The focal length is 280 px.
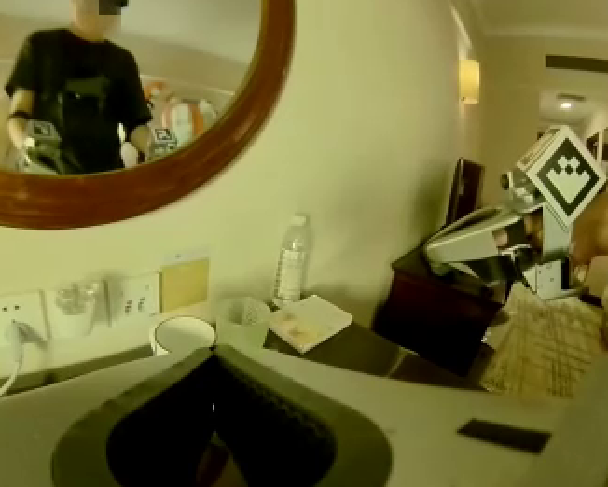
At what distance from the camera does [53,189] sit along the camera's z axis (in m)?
0.248

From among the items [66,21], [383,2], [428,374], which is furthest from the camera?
[383,2]

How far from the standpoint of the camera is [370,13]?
2.462 feet

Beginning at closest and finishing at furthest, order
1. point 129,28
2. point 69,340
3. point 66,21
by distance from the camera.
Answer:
1. point 66,21
2. point 129,28
3. point 69,340

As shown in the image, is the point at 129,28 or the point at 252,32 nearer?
the point at 129,28

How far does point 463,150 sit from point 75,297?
2739mm

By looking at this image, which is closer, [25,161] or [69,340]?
[25,161]

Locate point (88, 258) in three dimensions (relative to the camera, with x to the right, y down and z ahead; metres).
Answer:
(-0.304, 0.031, 0.329)

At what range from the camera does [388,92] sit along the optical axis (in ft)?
3.084

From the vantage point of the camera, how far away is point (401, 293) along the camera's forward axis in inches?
52.99

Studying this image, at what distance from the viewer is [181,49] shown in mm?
340

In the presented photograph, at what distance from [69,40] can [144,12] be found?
0.122 meters

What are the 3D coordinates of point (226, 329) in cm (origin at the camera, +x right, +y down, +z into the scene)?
(-10.0, 12.0, 37.3)

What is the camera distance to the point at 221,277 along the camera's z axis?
548 mm

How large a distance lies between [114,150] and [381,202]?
0.941m

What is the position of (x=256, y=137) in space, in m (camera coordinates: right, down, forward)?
(-0.085, -0.205, 0.517)

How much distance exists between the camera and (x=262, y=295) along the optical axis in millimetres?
668

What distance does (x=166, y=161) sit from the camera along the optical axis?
0.367 metres

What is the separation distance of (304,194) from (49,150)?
54.4 centimetres

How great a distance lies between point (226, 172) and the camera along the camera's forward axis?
1.592 feet

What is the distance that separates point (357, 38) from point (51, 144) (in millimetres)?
822

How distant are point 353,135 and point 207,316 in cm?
62.5
